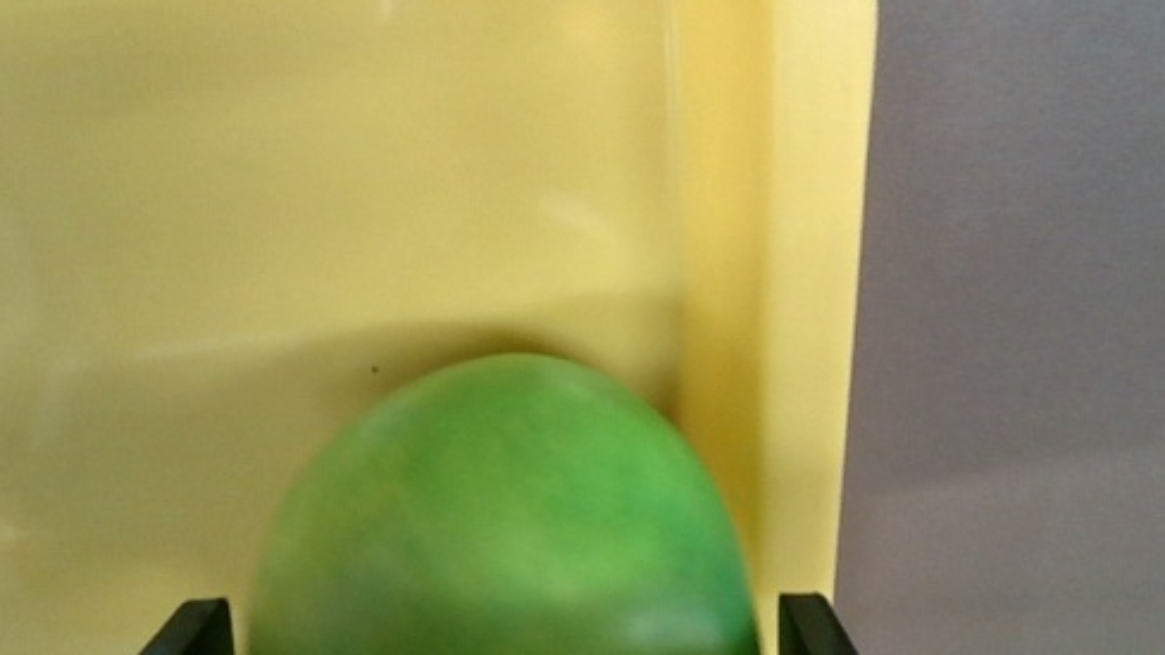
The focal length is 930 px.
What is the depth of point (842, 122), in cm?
12.4
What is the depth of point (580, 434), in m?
0.138
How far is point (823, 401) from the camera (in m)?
0.145
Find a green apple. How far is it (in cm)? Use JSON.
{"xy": [501, 620], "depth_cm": 12.3}
